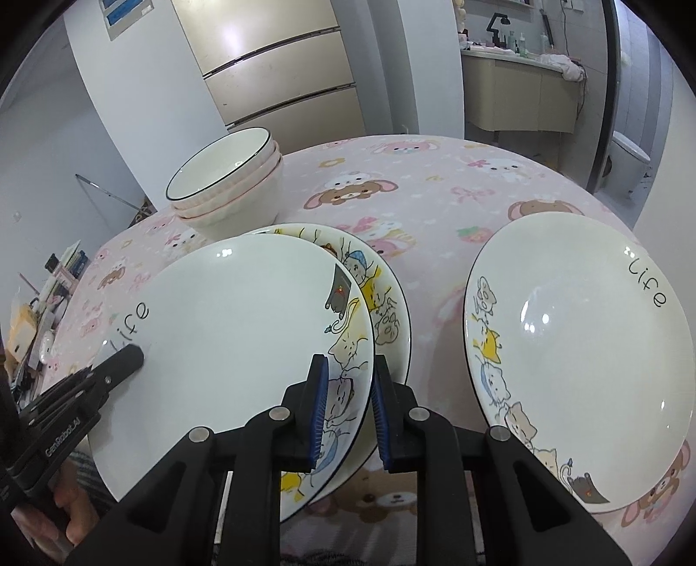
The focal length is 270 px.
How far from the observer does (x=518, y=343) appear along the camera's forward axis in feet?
0.453

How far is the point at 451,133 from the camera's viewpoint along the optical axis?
3.396 ft

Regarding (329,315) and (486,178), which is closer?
(329,315)

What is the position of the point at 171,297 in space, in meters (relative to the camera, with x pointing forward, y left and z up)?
(0.184, 0.144, -0.003)

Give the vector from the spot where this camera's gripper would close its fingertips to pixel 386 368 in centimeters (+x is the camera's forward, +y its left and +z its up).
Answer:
(-2.6, -1.4, 0.7)

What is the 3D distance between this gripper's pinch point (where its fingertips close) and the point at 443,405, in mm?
58

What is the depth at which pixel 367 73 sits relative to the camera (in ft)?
3.646

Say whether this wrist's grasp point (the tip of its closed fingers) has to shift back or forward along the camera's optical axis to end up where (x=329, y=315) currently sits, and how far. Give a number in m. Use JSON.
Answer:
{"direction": "forward", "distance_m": 0.027}

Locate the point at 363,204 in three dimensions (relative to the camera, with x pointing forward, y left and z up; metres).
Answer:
(0.257, -0.015, 0.089)

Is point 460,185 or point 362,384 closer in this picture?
point 362,384

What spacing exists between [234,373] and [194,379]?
34mm

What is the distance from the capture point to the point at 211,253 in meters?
0.196

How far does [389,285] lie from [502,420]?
93mm

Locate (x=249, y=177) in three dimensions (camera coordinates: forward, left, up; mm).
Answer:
(196, 81, 96)

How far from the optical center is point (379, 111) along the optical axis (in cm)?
131.2

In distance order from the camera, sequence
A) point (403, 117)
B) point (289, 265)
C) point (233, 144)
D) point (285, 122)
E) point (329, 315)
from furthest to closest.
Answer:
point (403, 117), point (285, 122), point (233, 144), point (289, 265), point (329, 315)

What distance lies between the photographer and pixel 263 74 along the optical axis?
0.684 m

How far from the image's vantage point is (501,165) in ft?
0.858

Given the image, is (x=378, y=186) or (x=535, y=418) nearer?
(x=535, y=418)

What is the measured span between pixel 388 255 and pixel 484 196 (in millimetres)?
127

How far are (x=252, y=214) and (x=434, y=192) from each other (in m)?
0.179

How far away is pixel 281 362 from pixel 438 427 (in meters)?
0.115

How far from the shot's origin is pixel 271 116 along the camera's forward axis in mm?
823

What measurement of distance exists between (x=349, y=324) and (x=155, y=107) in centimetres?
178.8

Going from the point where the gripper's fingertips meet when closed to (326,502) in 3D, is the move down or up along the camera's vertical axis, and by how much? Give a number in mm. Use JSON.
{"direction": "down", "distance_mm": 76}

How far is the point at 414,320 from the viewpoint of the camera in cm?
16.9

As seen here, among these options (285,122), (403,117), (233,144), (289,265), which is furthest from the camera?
(403,117)
